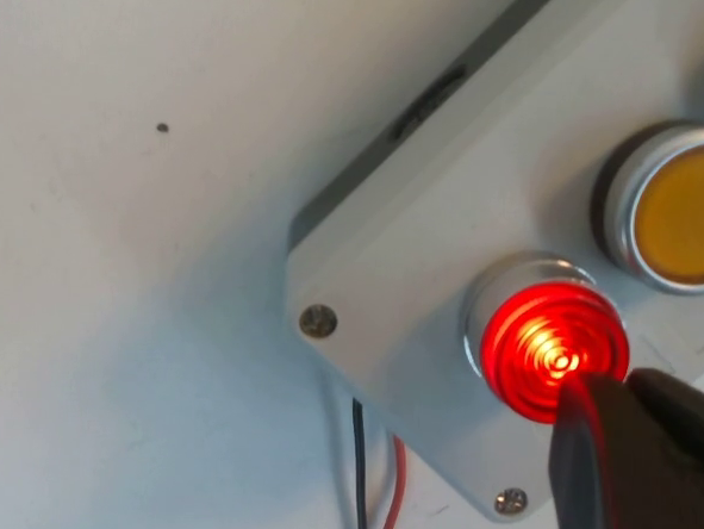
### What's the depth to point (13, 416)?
8.8 in

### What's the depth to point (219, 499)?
9.3 in

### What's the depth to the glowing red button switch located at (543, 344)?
5.3 in

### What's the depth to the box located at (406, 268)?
5.7 in

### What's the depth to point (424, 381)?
6.0 in

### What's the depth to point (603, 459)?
3.4 in

